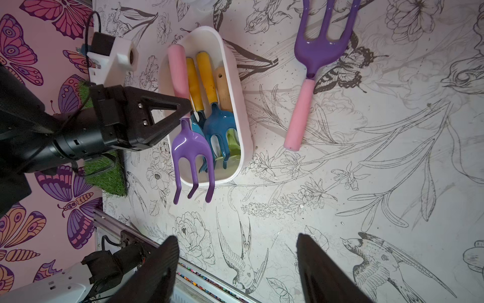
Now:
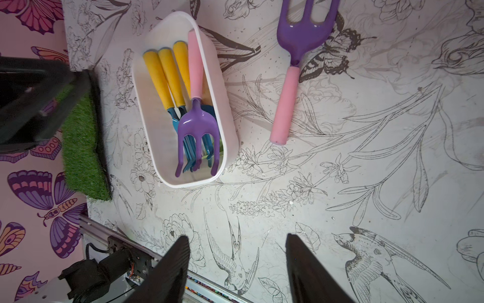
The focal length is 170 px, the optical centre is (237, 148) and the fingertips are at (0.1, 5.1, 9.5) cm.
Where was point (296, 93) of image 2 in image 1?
[310, 103]
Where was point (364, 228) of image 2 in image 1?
[372, 234]
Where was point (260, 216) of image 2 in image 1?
[271, 218]
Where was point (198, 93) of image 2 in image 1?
[218, 100]
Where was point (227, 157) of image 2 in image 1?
[243, 160]
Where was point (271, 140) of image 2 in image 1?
[285, 146]
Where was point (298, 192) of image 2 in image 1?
[309, 196]
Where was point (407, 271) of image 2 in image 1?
[413, 278]
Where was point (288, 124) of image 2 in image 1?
[302, 132]
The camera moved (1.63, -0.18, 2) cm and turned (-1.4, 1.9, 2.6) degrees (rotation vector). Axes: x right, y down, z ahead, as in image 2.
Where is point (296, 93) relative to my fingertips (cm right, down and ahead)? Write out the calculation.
Match in image 1: (310, 103)
Lens distortion: small
Without the rotation = (310, 103) rotated by (1.4, -1.9, -2.6) degrees = (302, 96)
Parallax in x = 302 - 296 = 6 px, too small to triangulate
Estimated depth ~ 23.7 cm
Right of the camera ~ 8.1 cm
Down from the camera ~ -7.1 cm
From the fingertips = (right, down, depth) - fingertips = (8.1, -7.1, 23.7) - (0.1, 5.1, 9.5) = (8.0, -12.2, 14.2) cm
Is that point where the fingertips would close? no
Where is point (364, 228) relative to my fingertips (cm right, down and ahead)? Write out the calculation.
Match in image 1: (372, 234)
Lens distortion: small
Without the rotation = (372, 234) rotated by (1.4, -1.9, -2.6) degrees = (365, 221)
Parallax in y = 221 - 228 = -7 px, too small to triangulate
Estimated depth ~ 23.0 cm
Right of the camera ~ 17.1 cm
Down from the camera ~ 10.1 cm
From the fingertips = (right, down, depth) - fingertips = (17.1, 10.1, 23.0) - (0.1, 5.1, 9.5) = (17.0, 5.0, 13.5) cm
Is that point where the fingertips would close? no
